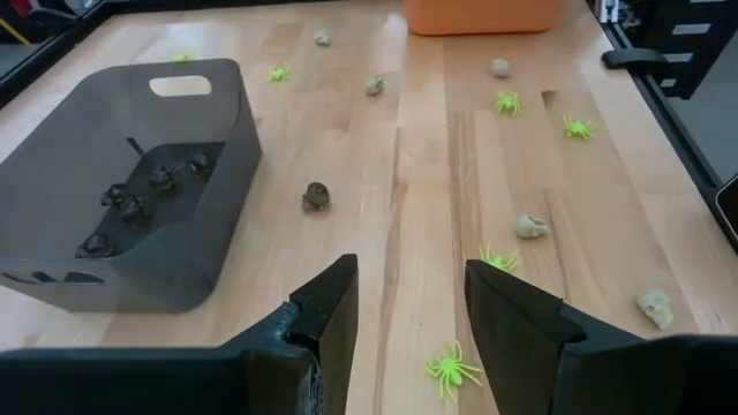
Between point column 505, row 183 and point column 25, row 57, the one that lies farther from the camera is point column 25, row 57.
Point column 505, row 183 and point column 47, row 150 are 35 cm apart.
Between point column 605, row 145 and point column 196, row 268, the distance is 34 cm.
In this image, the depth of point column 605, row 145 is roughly 32 cm.
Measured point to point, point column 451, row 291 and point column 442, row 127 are 17 cm apart.
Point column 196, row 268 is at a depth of 24 cm.
